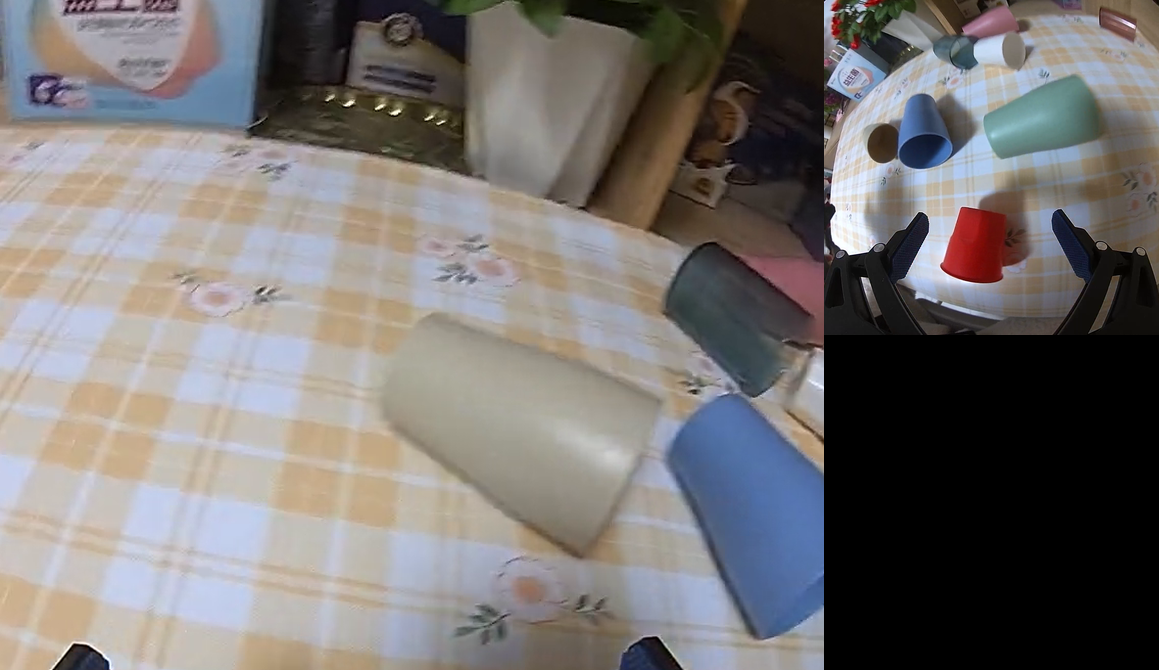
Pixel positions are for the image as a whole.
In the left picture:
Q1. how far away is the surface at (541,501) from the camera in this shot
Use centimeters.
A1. Roughly 23.3 cm.

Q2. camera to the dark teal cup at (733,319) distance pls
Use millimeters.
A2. Roughly 383 mm.

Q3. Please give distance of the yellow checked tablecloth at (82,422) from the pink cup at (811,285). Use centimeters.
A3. Roughly 50.3 cm.

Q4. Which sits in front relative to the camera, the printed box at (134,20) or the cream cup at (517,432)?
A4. The cream cup.

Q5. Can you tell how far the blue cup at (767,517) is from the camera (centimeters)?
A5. Roughly 23.2 cm.

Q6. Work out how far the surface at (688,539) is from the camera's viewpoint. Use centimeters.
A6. Roughly 27.6 cm.

